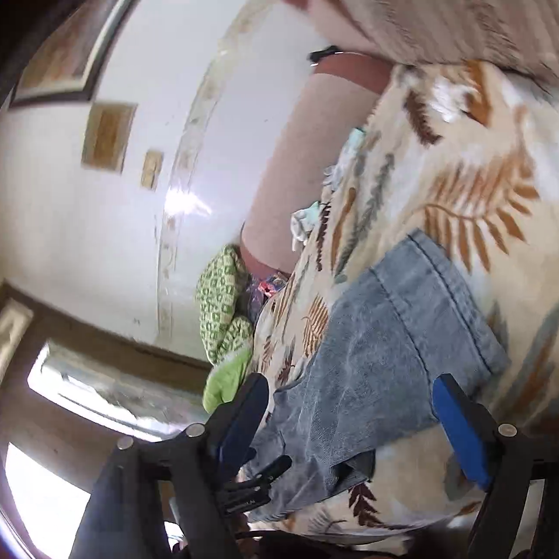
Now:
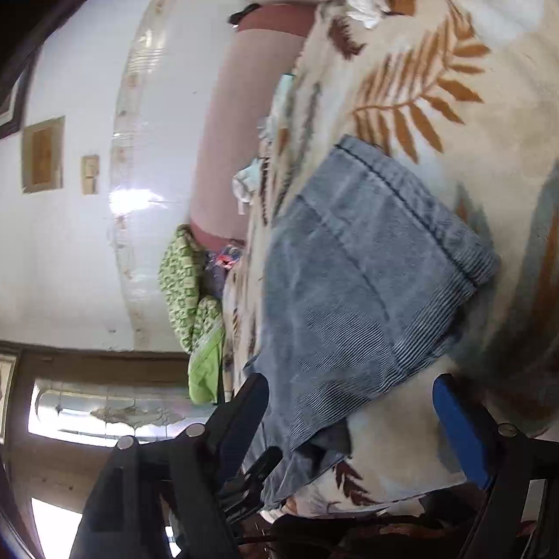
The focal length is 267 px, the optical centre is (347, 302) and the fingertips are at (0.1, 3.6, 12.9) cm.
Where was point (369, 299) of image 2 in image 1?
[418, 367]
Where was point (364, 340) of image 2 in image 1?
[407, 394]
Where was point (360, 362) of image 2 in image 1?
[400, 409]
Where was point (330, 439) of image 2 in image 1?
[359, 463]
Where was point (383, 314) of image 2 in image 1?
[426, 379]
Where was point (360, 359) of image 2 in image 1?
[400, 407]
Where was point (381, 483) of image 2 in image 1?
[390, 505]
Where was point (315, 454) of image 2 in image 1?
[340, 474]
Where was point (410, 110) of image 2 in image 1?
[472, 227]
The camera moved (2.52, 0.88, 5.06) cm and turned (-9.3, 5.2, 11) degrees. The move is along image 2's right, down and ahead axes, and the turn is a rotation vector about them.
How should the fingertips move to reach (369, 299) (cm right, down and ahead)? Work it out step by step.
Same point in image 1: (418, 367)
Lens distortion: too large to triangulate
Depth: about 14.3 cm
Right of the camera = (x - centre x) * depth / focal length = (369 - 347) * 14.3 / 267 = 1.2 cm
Down from the camera = (y - centre y) * depth / focal length = (299 - 302) * 14.3 / 267 = -0.2 cm
From the fingertips = (right, down, depth) - fingertips = (1.2, -0.2, 14.3) - (0.1, 3.6, 12.9) = (1.1, -3.8, 1.4) cm
Is that point where the fingertips would close? no
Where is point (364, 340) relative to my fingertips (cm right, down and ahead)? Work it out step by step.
Same point in image 1: (407, 394)
Lens distortion: too large to triangulate
Depth: about 14.3 cm
Right of the camera = (x - centre x) * depth / focal length = (364 - 347) * 14.3 / 267 = 0.9 cm
Down from the camera = (y - centre y) * depth / focal length = (340 - 302) * 14.3 / 267 = 2.0 cm
From the fingertips = (right, down, depth) - fingertips = (0.9, 2.0, 14.3) - (0.1, 3.6, 12.9) = (0.8, -1.6, 1.4) cm
Is that point where the fingertips would close? no
